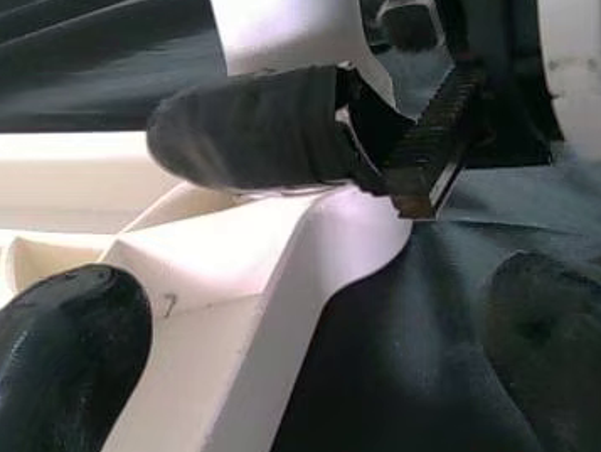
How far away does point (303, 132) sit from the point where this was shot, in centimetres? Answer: 13.8 centimetres
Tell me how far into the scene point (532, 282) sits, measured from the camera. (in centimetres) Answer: 9.1 centimetres
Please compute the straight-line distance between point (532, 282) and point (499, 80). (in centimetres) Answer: 5.9 centimetres
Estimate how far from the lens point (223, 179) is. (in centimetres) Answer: 16.2 centimetres
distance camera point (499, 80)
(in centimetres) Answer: 13.7 centimetres
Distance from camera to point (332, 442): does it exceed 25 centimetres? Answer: no
